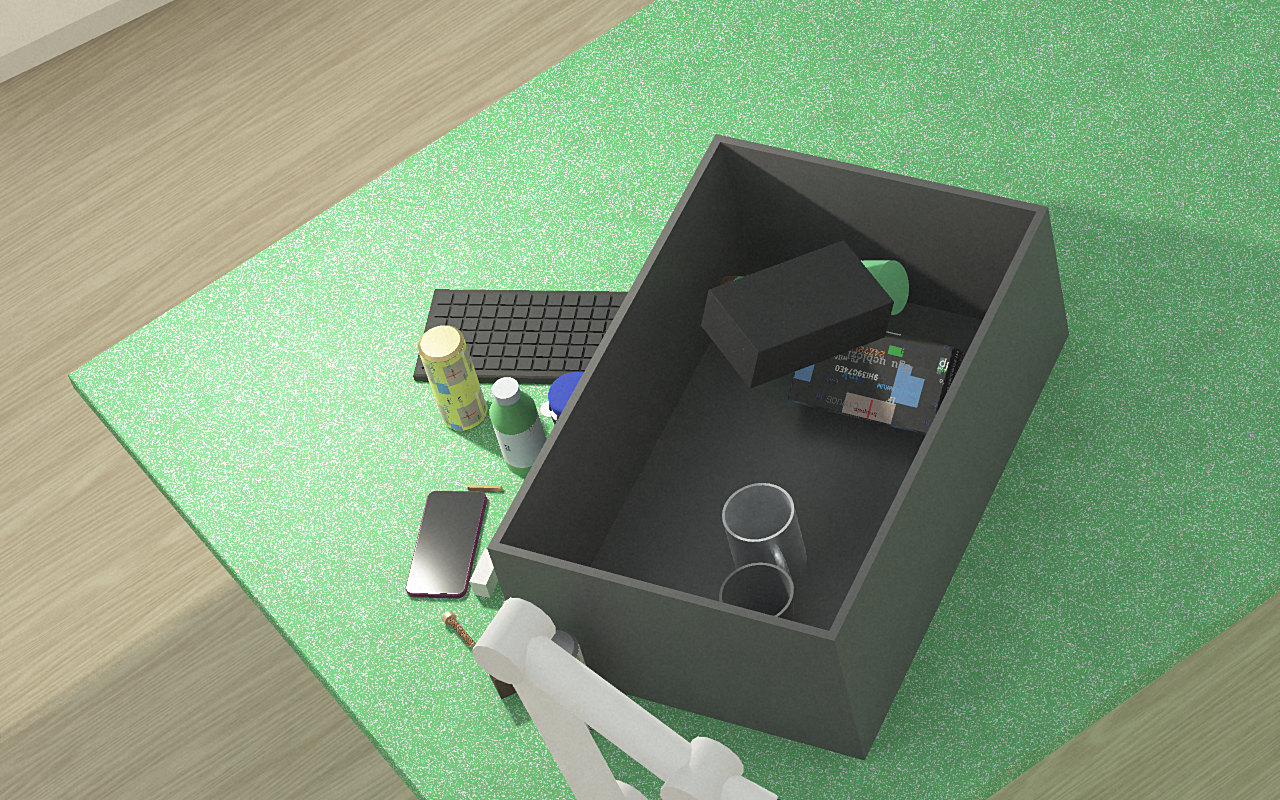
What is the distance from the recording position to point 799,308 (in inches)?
181.95

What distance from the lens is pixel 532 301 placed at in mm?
4996

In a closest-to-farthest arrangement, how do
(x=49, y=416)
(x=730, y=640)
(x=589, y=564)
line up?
(x=730, y=640) → (x=589, y=564) → (x=49, y=416)

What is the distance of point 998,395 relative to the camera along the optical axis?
15.307 ft

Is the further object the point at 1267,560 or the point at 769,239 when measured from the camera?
the point at 769,239

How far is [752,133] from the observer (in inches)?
201.57

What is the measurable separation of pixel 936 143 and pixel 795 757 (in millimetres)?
864

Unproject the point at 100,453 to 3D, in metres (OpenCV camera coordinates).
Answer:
(-0.755, 0.075, 6.035)

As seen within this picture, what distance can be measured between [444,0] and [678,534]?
189.1 centimetres

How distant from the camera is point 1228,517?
4646 mm

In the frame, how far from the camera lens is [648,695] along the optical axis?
4.627 m

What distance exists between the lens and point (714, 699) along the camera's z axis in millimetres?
4571

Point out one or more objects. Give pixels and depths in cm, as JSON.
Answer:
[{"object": "block", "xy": [484, 577], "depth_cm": 474.8}, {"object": "can", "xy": [452, 377], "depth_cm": 483.7}]

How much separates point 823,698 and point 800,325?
41.2 centimetres

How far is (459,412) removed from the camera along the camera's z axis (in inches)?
192.32

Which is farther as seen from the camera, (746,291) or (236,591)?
(236,591)

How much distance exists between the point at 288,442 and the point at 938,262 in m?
0.776

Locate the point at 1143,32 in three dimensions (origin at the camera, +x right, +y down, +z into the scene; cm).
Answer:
(59.7, -43.5, 510.6)
